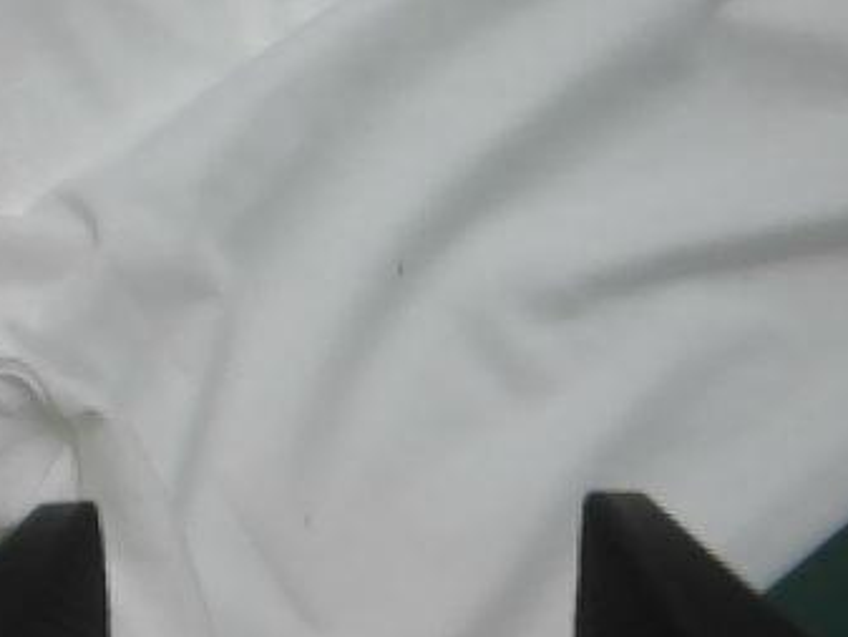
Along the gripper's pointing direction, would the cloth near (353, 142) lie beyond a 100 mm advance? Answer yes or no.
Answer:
Yes
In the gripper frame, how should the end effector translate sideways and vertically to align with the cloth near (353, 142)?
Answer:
6 mm right / 28 mm down
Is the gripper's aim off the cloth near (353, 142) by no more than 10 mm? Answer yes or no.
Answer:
No
